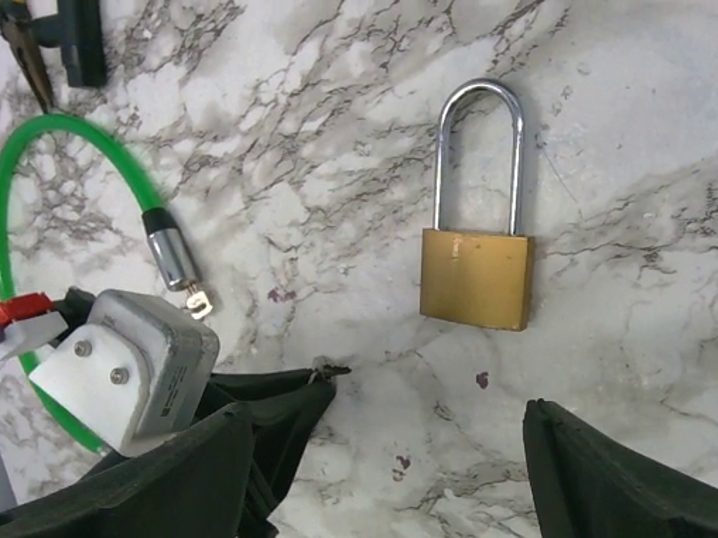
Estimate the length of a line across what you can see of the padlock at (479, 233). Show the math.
Actual size ~ 11.3 cm
Edges: (474, 323), (488, 79)
Size in pixels = sqrt((488 - 474)**2 + (323 - 79)**2) = 244 px
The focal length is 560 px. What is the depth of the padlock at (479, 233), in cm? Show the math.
Distance from the camera = focal length * actual size / size in pixels = 560 * 11.3 / 244 = 25.9 cm
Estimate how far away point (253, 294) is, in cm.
37.1
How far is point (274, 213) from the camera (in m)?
0.345
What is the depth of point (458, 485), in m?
0.321
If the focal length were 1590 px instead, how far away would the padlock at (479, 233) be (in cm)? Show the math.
Distance from the camera = focal length * actual size / size in pixels = 1590 * 11.3 / 244 = 73.6 cm
